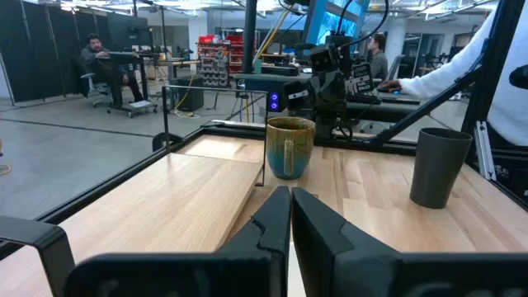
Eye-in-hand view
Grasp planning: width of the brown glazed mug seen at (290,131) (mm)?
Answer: 87
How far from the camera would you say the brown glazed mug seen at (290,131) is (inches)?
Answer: 19.1
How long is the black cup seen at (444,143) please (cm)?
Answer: 14.0
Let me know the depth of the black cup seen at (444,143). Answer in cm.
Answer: 42.8
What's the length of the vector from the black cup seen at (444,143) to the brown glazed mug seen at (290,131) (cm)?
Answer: 25.1
